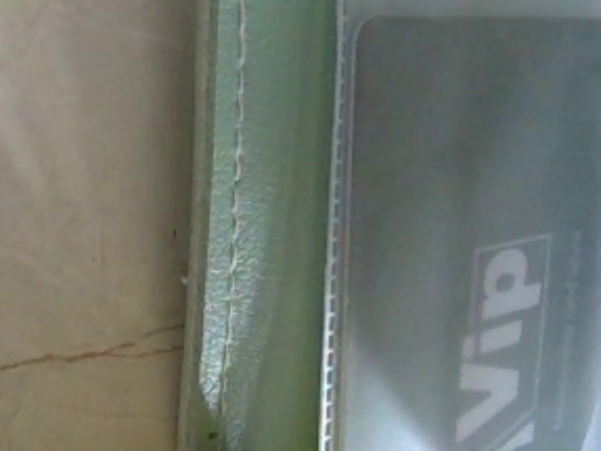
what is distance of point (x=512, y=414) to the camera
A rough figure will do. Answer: ~4 inches.
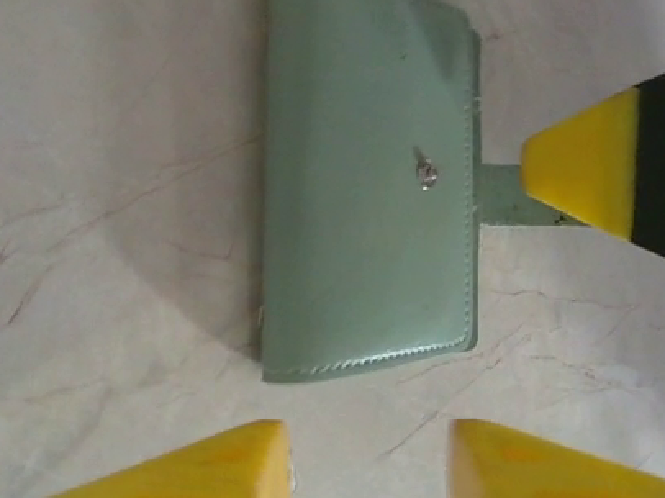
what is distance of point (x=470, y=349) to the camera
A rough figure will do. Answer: ~8 inches.
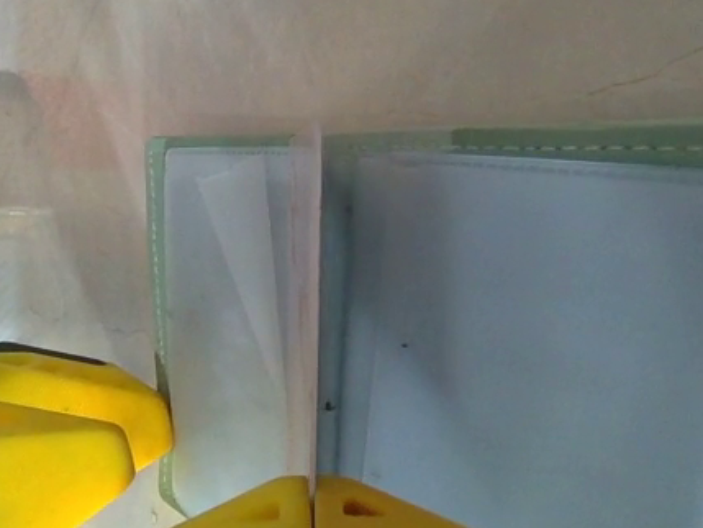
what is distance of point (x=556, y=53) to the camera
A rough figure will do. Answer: ~4 inches.
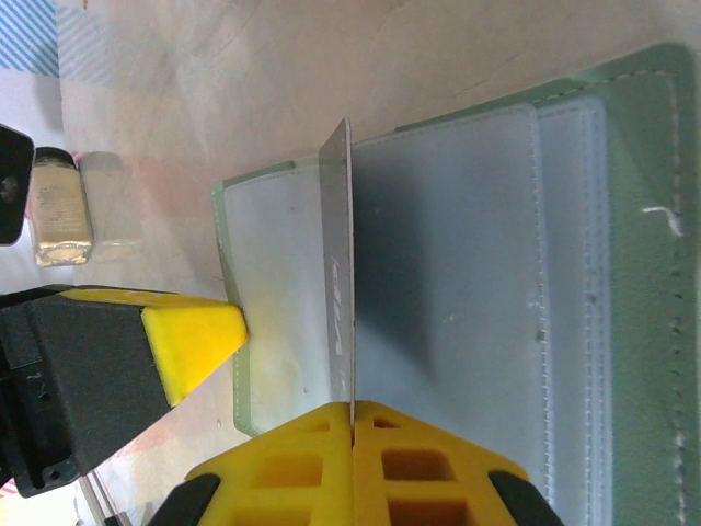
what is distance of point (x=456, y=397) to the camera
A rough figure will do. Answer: ~4 inches.
